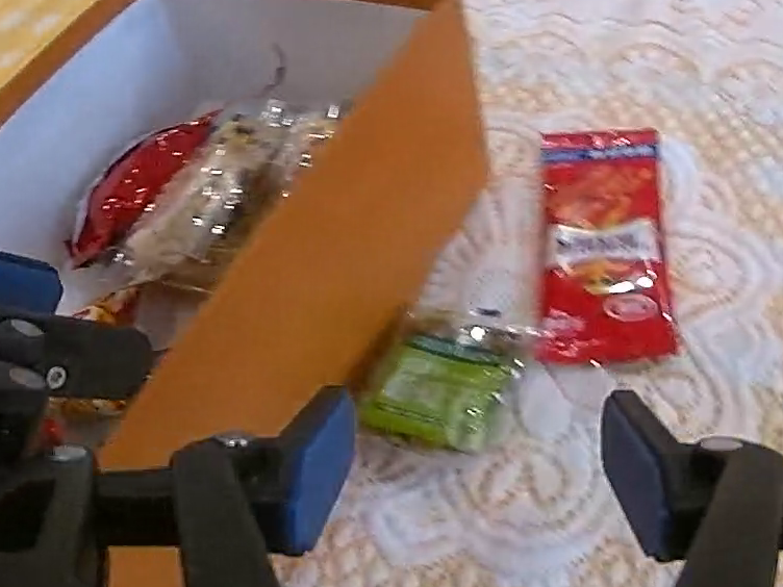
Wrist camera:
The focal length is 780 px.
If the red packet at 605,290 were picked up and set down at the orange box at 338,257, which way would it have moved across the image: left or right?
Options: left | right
left

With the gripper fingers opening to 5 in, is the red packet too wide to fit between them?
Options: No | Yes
No

